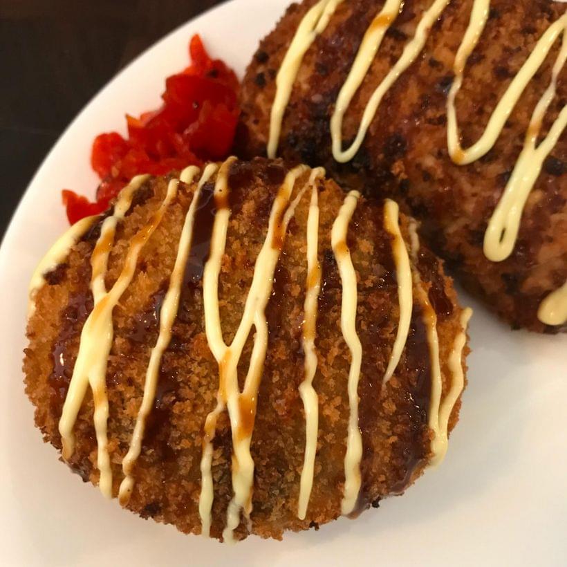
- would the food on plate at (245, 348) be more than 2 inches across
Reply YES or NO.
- YES
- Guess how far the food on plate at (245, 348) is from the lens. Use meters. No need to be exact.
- About 0.18 meters.
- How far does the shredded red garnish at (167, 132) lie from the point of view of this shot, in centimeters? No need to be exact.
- Around 24 centimeters.
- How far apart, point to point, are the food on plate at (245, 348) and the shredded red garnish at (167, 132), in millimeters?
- Approximately 78 millimeters.
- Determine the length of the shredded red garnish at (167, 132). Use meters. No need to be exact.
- 0.06 meters end to end.
